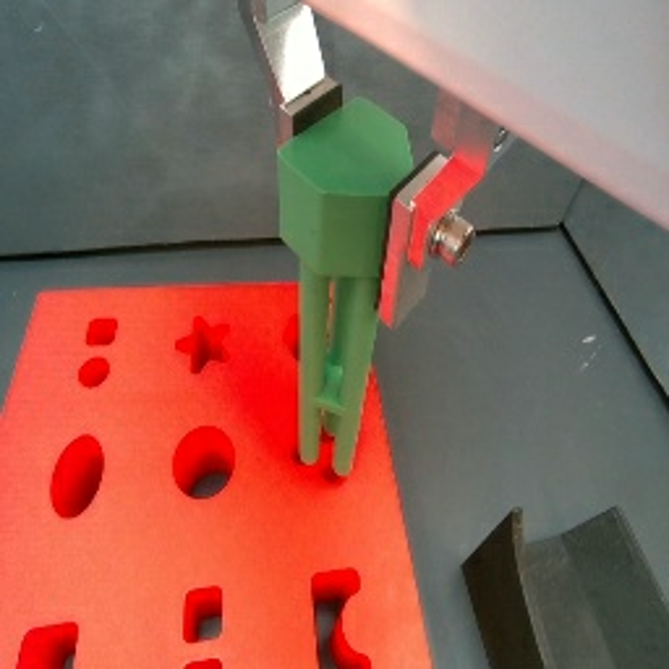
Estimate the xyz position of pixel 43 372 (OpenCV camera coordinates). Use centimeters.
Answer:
(-17.7, 1.6, 25.3)

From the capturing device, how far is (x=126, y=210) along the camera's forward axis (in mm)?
367

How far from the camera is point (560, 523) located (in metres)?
0.298

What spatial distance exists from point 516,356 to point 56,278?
411mm

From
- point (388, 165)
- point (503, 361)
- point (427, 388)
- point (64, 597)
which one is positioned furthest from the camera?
point (503, 361)

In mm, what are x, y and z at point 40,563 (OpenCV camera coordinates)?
(-143, 84, 202)

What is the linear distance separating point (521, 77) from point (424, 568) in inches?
10.07

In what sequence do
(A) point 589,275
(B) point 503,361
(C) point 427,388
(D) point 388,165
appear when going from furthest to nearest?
(A) point 589,275 → (B) point 503,361 → (C) point 427,388 → (D) point 388,165

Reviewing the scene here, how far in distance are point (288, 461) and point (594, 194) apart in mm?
408

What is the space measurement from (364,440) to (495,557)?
3.55 inches

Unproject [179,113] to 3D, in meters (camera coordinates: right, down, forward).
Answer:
(-0.132, -0.151, 0.365)

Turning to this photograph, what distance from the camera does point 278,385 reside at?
267 mm

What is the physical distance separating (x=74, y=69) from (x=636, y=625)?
1.677 ft

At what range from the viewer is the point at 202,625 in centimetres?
22.6

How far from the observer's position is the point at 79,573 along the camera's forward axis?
0.662ft

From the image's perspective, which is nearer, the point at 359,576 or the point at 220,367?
the point at 359,576

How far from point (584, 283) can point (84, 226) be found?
494 millimetres

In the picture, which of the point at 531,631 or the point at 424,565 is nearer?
the point at 531,631

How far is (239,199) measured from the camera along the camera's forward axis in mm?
387

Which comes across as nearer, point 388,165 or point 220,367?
point 388,165

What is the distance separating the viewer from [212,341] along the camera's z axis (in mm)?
292

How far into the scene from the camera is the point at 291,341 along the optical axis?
12.29 inches

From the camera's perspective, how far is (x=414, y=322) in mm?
375
